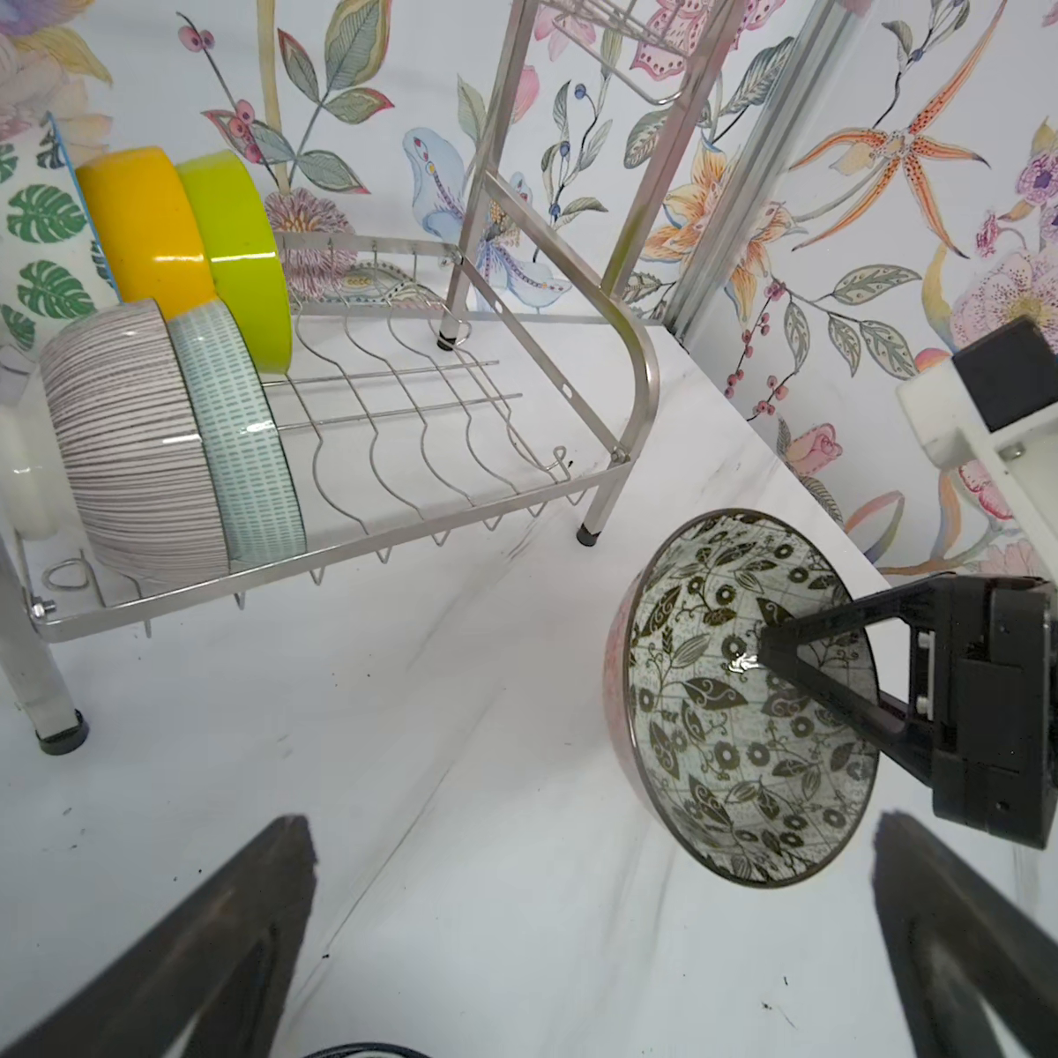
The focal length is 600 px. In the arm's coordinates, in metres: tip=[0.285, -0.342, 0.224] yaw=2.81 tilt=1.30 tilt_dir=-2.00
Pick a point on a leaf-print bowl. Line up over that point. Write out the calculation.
Leaf-print bowl: at (747, 765)
Where the gripper would land: below the picture
Gap right in the picture ≈ 0.108 m
Gap up in the picture ≈ 0.077 m
Picture right, in the arm's axes = (cos(yaw), sin(yaw)) = (cos(2.81), sin(2.81)) = (-0.946, 0.326)
Picture up, in the arm's axes = (-sin(yaw), cos(yaw)) = (-0.326, -0.946)
Move = gap right × picture right + gap up × picture up = 0.108 × (-0.946, 0.326) + 0.077 × (-0.326, -0.946) = (-0.127, -0.038) m
Target = tip + move = (0.285, -0.342) + (-0.127, -0.038) = (0.158, -0.380) m
Distance to move = √((-0.127)² + (-0.038)²) = 0.133 m
Lined up before the move (within 0.02 m)? 0.133 ≥ 0.02, so no
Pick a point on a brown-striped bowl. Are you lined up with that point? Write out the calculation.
Brown-striped bowl: at (130, 443)
Where the gripper would land: below the picture
Gap right in the picture ≈ -0.140 m
Gap up in the picture ≈ 0.133 m
Picture right, in the arm's axes = (cos(yaw), sin(yaw)) = (cos(2.81), sin(2.81)) = (-0.946, 0.326)
Picture up, in the arm's axes = (-sin(yaw), cos(yaw)) = (-0.326, -0.946)
Move = gap right × picture right + gap up × picture up = -0.140 × (-0.946, 0.326) + 0.133 × (-0.326, -0.946) = (0.089, -0.171) m
Target = tip + move = (0.285, -0.342) + (0.089, -0.171) = (0.374, -0.513) m
Distance to move = √(0.089² + (-0.171)²) = 0.193 m
Lined up (within 0.02 m)? 0.193 ≥ 0.02, so no
